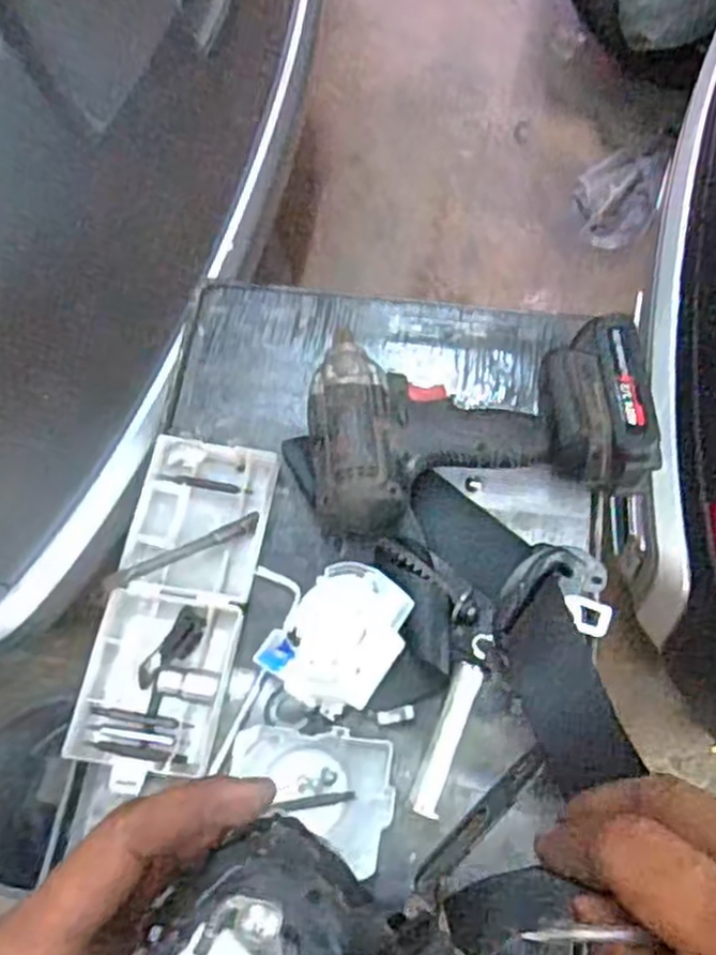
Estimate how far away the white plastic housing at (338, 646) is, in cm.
52.5
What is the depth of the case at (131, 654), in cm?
54.7
